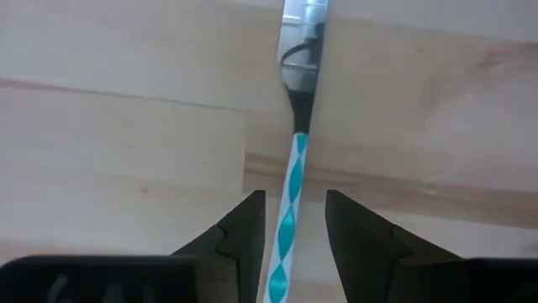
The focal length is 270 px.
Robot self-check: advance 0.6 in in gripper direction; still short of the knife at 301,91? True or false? True.
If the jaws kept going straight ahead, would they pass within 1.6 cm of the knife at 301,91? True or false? False.
